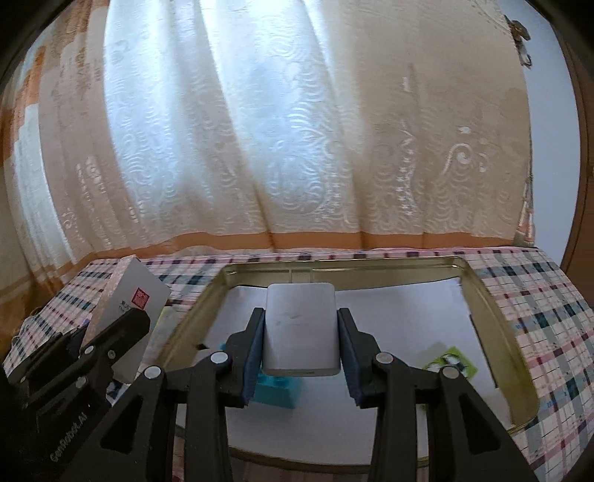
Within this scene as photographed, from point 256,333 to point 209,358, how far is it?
2.6 centimetres

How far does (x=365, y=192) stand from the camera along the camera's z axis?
313mm

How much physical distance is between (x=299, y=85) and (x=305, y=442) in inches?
14.36

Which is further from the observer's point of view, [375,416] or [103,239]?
[103,239]

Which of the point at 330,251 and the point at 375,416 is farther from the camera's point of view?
the point at 330,251

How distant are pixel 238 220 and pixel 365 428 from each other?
0.338 metres

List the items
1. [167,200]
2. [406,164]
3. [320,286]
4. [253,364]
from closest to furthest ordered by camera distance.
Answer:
1. [253,364]
2. [320,286]
3. [406,164]
4. [167,200]

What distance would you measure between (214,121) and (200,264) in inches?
9.62

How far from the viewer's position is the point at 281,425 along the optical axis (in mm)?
138

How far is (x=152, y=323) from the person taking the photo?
12.2 centimetres

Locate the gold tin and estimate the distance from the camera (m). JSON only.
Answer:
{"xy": [489, 296], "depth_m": 0.154}

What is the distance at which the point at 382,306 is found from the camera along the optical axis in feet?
0.756

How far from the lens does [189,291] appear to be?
31.8cm

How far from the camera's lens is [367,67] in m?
0.210

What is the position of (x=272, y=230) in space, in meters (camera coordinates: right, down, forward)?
(-0.045, -0.042, 0.377)

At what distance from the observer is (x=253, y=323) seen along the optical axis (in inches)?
4.05

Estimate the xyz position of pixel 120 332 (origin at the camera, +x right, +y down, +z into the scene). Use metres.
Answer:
(-0.102, 0.044, 0.094)

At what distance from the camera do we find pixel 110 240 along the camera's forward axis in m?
0.454
